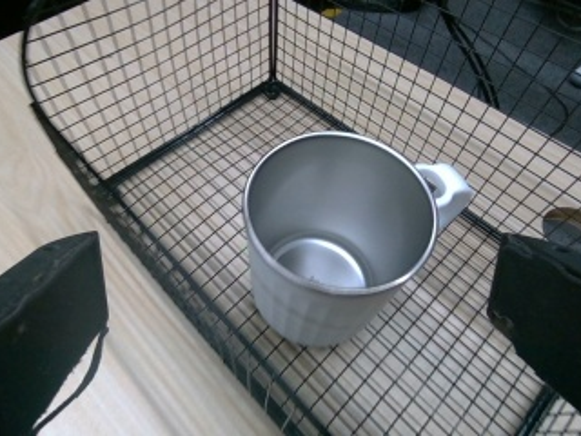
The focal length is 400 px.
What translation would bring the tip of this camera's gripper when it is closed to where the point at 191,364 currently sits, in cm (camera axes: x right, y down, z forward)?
(-6.2, 8.3, 12.9)

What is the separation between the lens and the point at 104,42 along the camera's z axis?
0.414m

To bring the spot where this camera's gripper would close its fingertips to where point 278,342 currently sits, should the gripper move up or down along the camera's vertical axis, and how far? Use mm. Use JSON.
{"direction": "down", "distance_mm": 71}

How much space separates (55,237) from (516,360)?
0.330 meters

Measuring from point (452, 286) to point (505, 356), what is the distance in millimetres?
53

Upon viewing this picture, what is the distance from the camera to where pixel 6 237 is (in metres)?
0.283

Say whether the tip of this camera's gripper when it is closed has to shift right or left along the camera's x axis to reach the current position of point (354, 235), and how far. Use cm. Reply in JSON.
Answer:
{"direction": "right", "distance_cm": 4.0}

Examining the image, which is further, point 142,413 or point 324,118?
point 324,118

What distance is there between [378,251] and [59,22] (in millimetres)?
440

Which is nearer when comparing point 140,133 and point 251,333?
point 251,333

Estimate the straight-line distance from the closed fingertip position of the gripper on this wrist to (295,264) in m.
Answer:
0.146

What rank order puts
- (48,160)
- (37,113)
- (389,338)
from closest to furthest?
(37,113) → (389,338) → (48,160)

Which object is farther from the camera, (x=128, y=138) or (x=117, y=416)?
(x=128, y=138)

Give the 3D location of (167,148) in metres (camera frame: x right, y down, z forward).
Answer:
(-0.105, -0.060, 0.331)

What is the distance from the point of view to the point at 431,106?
14.84 inches

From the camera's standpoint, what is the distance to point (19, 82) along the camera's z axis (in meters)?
0.375

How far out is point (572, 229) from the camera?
316mm

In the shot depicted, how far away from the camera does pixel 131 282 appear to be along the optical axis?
0.269 m

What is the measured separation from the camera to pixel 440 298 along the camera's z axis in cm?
27.8

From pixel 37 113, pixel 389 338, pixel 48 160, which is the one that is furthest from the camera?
pixel 48 160

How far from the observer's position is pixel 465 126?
364 millimetres

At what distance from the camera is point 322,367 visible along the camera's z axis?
247 millimetres

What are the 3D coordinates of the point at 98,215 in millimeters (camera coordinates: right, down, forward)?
(-150, -2, 297)

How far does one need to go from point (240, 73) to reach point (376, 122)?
0.475 feet

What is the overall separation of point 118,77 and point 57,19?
13.9 centimetres

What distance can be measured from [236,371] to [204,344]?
2.8cm

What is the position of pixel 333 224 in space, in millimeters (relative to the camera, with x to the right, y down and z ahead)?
(27, 4, 257)
